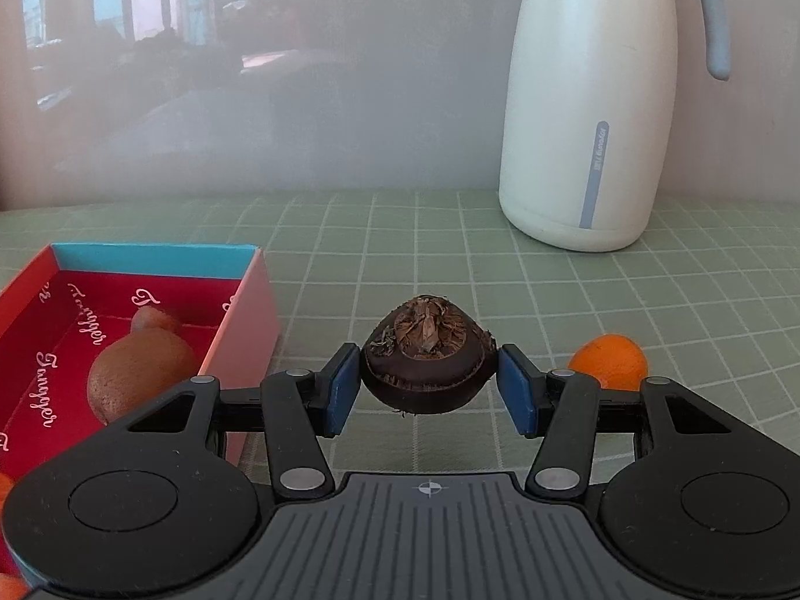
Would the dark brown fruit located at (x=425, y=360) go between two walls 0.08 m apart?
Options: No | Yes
Yes
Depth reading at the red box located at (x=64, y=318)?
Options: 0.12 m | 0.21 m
0.21 m
